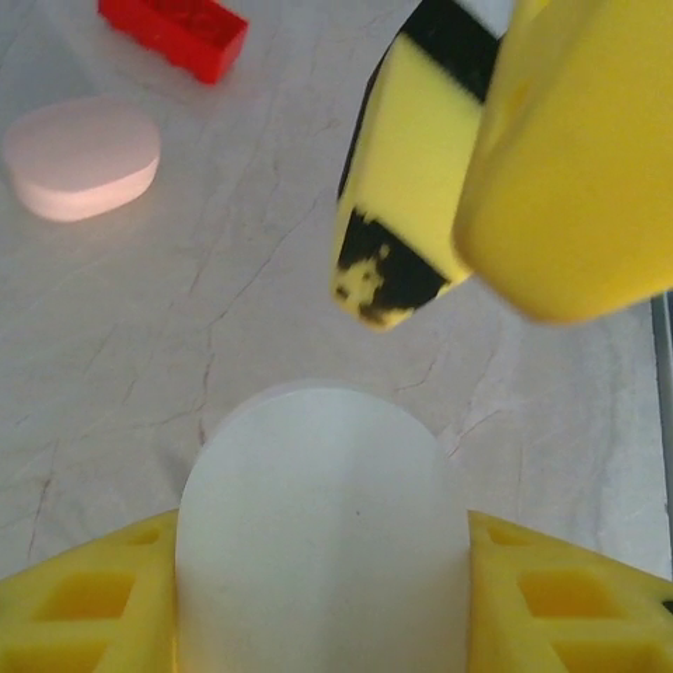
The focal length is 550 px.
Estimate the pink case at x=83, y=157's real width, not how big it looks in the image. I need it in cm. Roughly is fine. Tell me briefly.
About 6 cm, judging by the image.
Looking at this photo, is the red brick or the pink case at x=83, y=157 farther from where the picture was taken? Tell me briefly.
The red brick is farther.
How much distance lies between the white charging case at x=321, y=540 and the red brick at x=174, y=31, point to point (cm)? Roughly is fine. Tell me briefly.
~26 cm
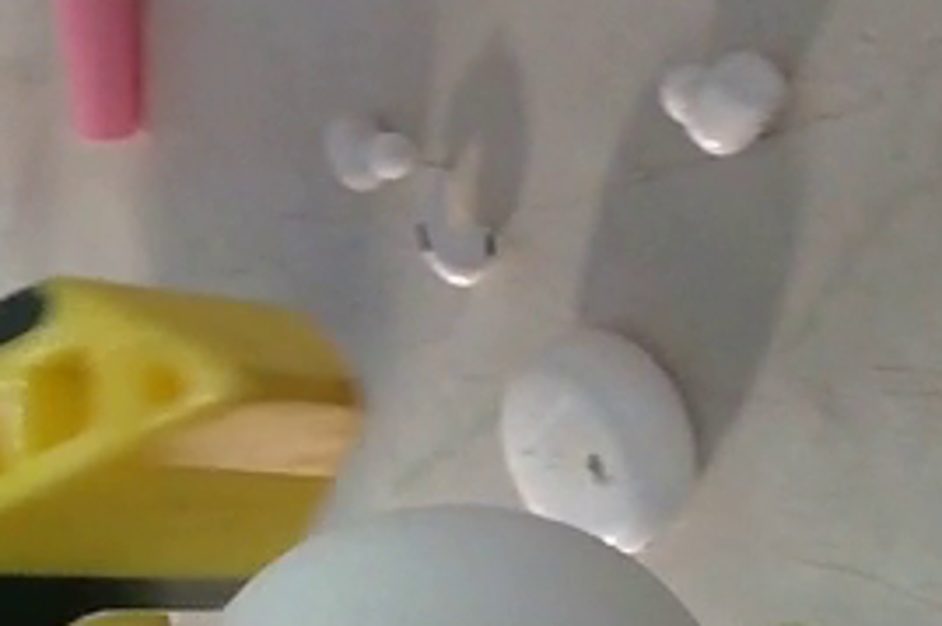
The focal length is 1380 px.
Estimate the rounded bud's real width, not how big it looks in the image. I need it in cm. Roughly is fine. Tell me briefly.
About 2 cm, judging by the image.
